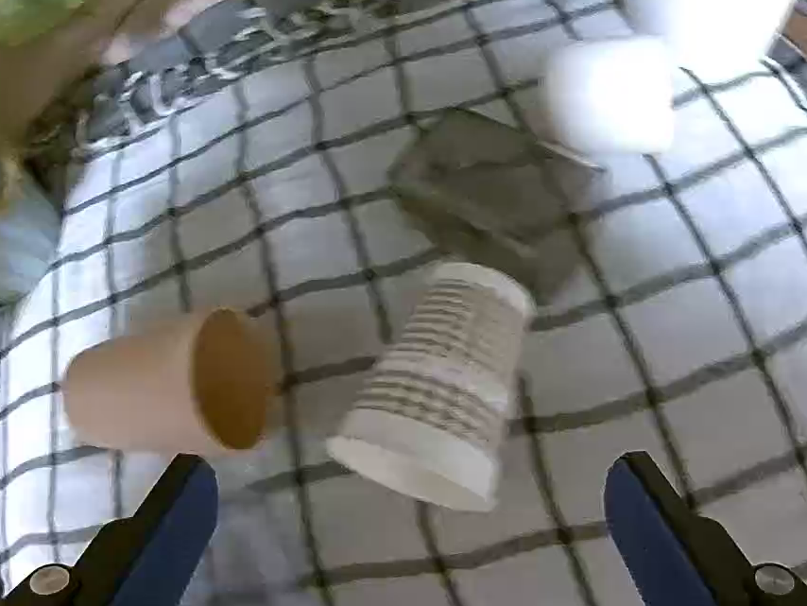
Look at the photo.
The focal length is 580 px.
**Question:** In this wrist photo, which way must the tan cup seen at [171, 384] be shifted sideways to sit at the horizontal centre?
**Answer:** right

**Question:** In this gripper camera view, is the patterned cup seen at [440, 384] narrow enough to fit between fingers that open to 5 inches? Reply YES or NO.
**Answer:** YES

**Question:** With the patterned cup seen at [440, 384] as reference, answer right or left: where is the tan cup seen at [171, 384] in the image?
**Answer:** left

